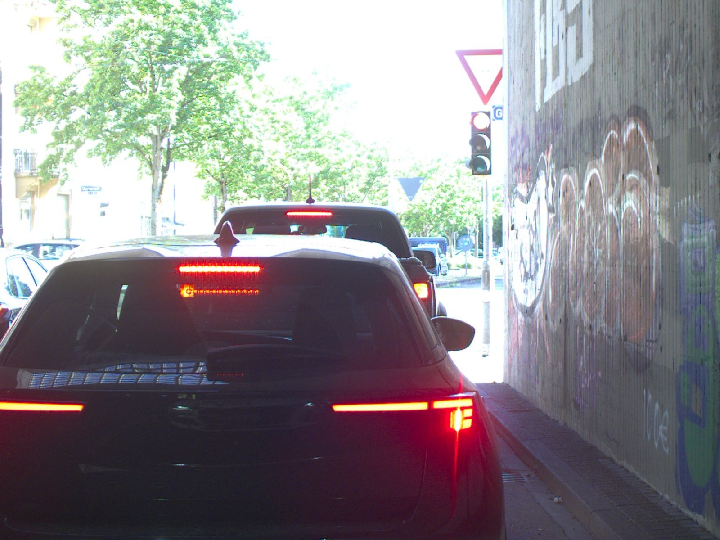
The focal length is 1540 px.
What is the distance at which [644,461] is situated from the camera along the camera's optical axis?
9.40 meters

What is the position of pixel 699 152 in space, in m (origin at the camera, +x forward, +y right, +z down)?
(7.94, 1.75, -0.60)

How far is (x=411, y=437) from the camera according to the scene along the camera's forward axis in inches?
172

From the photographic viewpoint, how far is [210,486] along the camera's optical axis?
4.28m

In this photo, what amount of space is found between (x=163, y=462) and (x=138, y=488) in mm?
99

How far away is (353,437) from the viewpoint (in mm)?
4286

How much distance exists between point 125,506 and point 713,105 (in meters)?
4.39

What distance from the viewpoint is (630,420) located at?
9.84 metres

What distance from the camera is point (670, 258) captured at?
8.65 metres

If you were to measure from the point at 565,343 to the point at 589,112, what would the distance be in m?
2.13

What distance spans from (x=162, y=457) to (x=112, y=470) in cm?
16

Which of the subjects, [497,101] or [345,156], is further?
[345,156]

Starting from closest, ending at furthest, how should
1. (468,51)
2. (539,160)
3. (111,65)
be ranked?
(539,160) → (468,51) → (111,65)

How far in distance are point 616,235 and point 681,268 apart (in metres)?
1.96

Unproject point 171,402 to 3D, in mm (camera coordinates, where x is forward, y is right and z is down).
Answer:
(4274, -523, 366)

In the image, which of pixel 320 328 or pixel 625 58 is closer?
pixel 320 328

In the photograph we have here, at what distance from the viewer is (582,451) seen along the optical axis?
35.2ft

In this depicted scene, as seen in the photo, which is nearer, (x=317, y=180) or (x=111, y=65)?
(x=111, y=65)

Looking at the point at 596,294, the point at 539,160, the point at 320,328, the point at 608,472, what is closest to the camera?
the point at 320,328

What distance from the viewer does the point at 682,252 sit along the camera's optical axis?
8360 mm

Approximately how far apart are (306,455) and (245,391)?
0.27 metres

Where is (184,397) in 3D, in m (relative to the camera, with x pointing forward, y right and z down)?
(4.34, -0.49, 0.36)

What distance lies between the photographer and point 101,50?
60.5 m
